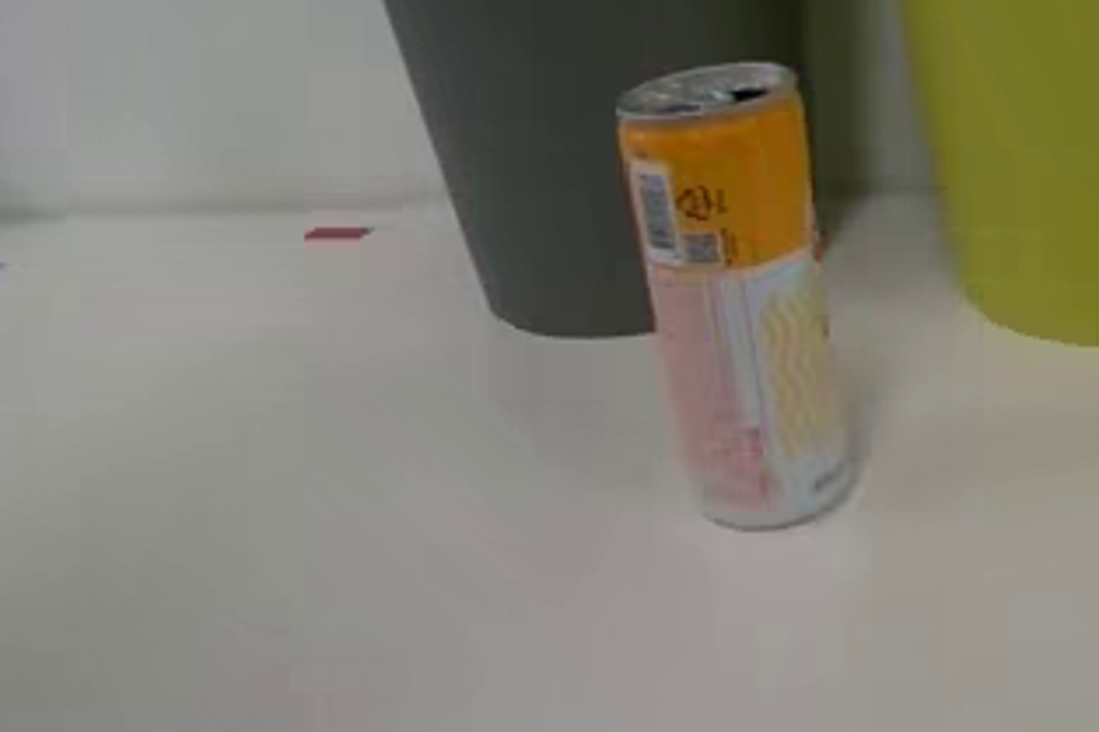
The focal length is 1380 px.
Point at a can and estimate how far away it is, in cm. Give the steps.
Location: (736, 299)
Edges: (702, 67), (772, 527)
Size in pixels = √((772 - 702)² + (527 - 67)²) = 465 px
Physical size ≈ 14.1 cm
Distance = focal length · physical size / size in pixels = 1380 · 14.1 / 465 = 41.8 cm
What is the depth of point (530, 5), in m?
0.51
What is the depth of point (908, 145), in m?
0.68
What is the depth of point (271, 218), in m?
0.84
